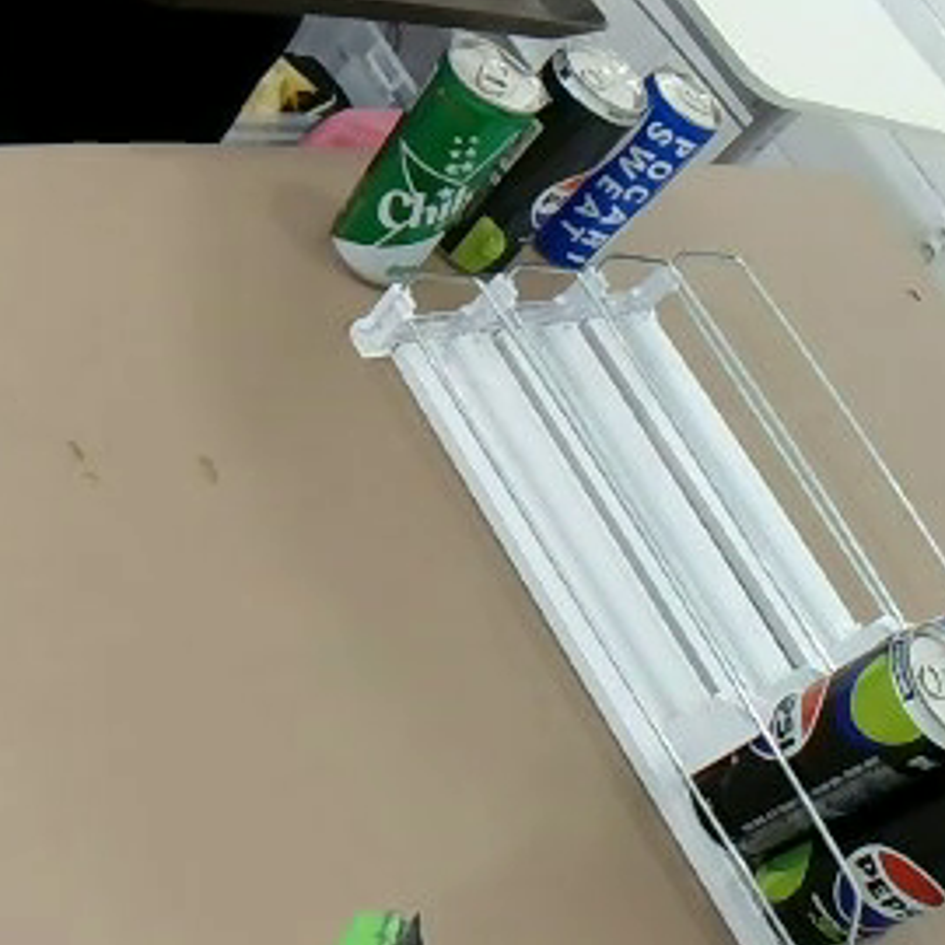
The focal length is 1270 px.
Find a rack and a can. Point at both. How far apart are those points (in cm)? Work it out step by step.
Rack: pixel (691, 558), depth: about 67.1 cm
Can: pixel (474, 120), depth: about 56.1 cm
Offset across the image: about 22.9 cm
Depth offset = 67.1 - 56.1 = 11.0 cm
Straight-line distance = sqrt(offset across the image^2 + depth offset^2) = sqrt(22.9^2 + 11.0^2) = 25.4 cm
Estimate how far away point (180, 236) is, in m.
0.57
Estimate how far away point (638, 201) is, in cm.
72.1
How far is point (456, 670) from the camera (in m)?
0.55
